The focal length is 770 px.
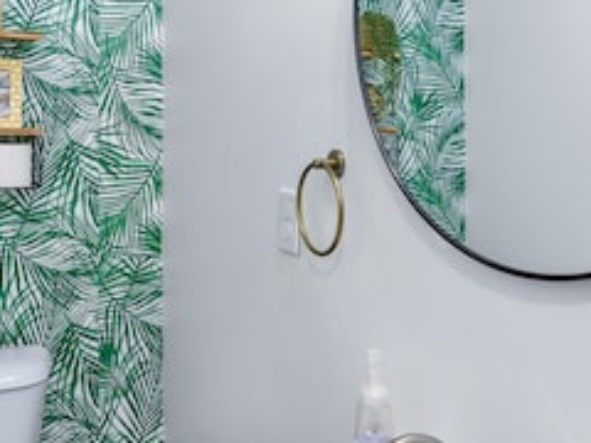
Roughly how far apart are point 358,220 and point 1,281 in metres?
1.18

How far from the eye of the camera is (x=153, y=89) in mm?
2155

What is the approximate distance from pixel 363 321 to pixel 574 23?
0.62 meters

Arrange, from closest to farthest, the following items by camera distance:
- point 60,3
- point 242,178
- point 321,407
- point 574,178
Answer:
1. point 574,178
2. point 321,407
3. point 242,178
4. point 60,3

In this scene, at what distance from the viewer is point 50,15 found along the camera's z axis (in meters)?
2.00

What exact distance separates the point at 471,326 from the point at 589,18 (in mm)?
422

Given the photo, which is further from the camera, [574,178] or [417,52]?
[417,52]

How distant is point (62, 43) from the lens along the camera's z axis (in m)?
2.02

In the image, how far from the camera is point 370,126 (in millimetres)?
1205

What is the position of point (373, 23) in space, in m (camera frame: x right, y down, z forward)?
(0.12, -0.30, 1.15)

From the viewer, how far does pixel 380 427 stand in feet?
3.77

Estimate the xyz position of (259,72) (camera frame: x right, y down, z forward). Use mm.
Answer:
(-76, -315, 1583)

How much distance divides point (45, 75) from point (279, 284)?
94 centimetres

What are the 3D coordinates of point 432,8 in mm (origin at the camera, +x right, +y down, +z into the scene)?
(185, -292, 1029)

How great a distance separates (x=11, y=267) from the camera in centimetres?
205

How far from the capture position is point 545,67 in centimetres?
88

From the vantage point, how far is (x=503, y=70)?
0.93 metres

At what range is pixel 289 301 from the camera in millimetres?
1518

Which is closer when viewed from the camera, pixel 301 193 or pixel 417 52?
pixel 417 52

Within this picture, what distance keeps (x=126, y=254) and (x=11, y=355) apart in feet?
1.34

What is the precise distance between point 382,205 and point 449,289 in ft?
0.65

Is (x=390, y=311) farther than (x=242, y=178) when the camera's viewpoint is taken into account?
No

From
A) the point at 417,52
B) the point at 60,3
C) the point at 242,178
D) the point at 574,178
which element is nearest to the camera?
the point at 574,178
